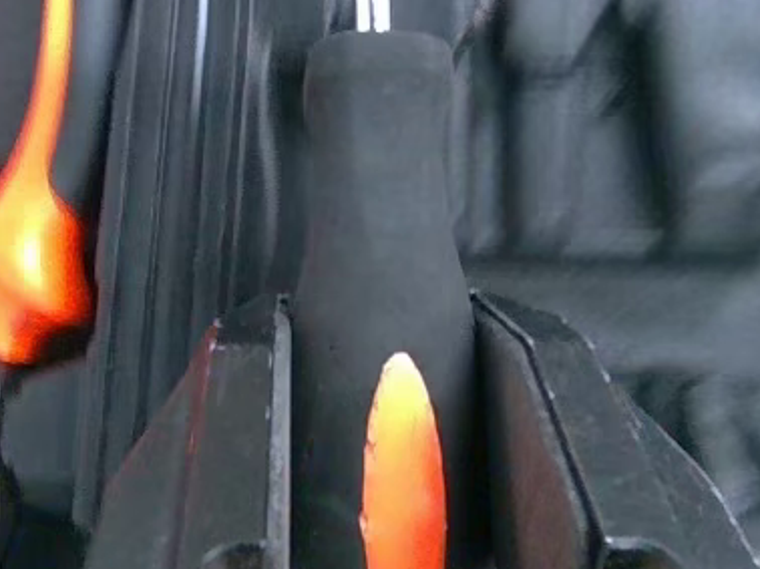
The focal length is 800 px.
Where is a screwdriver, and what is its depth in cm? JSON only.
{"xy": [385, 481], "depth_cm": 7.5}
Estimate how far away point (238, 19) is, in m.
0.113
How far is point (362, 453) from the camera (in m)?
0.075
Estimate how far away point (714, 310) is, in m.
0.109
